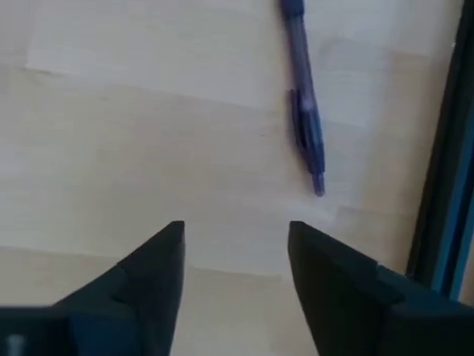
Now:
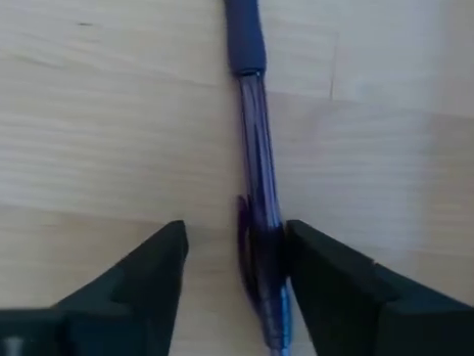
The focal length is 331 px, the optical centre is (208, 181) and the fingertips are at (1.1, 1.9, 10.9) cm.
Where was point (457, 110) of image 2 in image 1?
[404, 49]
